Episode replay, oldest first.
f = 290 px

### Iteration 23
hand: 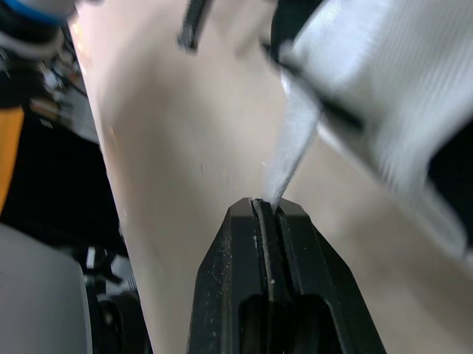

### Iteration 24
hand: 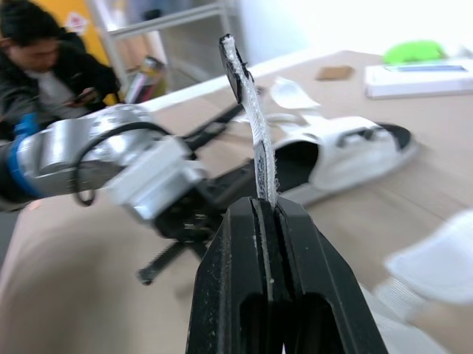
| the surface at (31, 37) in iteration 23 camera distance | 21.9 cm |
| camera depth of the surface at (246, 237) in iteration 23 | 6.7 cm |
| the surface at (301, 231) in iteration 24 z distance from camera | 7.0 cm |
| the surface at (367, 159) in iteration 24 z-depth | 28.5 cm |
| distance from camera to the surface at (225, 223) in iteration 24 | 7.4 cm |
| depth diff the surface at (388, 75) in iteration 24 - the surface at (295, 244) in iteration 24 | 41.0 cm |
